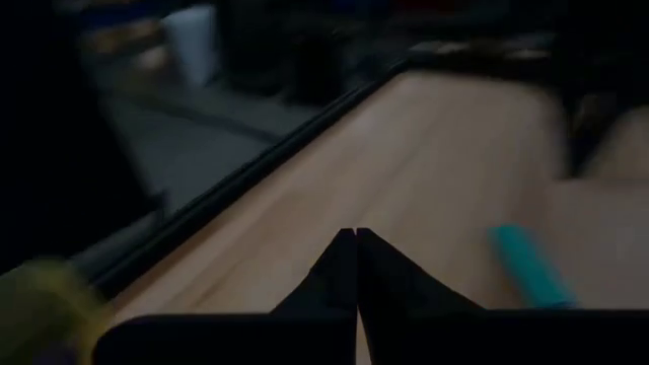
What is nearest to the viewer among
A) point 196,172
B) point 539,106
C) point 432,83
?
point 539,106

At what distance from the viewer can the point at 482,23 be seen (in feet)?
0.698

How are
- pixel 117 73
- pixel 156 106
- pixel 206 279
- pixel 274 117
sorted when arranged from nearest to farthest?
pixel 206 279, pixel 274 117, pixel 156 106, pixel 117 73

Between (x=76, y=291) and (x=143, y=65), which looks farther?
(x=143, y=65)

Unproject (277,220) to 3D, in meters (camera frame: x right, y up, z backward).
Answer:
(-0.048, -0.034, -0.321)

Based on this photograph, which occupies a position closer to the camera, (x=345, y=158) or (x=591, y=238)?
(x=591, y=238)

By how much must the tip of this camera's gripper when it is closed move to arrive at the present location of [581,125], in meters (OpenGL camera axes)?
(0.138, 0.054, -0.079)

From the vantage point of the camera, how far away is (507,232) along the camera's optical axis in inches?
10.62

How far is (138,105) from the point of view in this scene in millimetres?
2867

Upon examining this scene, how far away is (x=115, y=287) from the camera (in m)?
0.261

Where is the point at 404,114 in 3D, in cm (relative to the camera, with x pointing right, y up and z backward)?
(11.4, 10.5, -48.3)

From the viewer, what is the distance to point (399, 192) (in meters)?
0.341

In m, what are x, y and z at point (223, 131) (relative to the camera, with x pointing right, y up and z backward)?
(-0.733, 0.386, -2.332)

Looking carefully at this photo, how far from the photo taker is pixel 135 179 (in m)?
1.109

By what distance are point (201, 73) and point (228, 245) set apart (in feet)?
10.731

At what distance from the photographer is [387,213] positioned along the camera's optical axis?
31.7 cm

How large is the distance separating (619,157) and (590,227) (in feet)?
0.450

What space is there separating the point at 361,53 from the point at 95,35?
270.6 centimetres

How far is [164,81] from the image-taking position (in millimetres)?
3327

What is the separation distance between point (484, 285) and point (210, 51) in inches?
130.74

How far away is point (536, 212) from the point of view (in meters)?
0.302

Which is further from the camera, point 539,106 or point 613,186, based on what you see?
point 539,106

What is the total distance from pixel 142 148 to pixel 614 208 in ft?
8.075

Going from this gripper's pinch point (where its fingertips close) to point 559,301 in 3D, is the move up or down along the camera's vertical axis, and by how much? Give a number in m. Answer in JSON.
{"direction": "down", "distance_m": 0.059}

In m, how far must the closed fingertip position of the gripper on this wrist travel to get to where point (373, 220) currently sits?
0.204

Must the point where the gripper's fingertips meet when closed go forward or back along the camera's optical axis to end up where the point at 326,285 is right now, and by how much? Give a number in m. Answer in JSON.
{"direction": "back", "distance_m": 0.042}

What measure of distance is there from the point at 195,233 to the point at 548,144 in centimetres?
40.9
